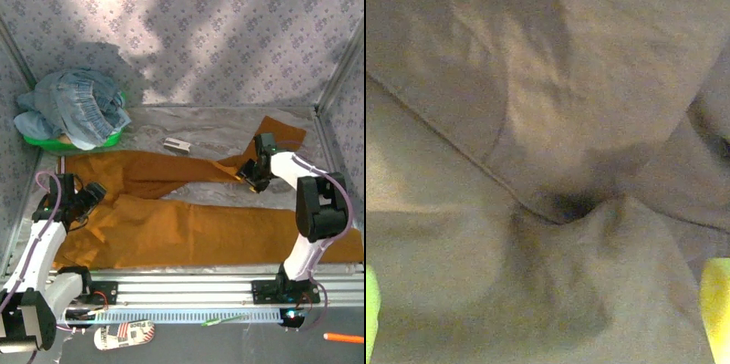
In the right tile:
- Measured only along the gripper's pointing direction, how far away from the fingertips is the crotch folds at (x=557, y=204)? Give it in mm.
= 96
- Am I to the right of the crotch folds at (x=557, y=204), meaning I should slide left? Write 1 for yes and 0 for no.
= 0
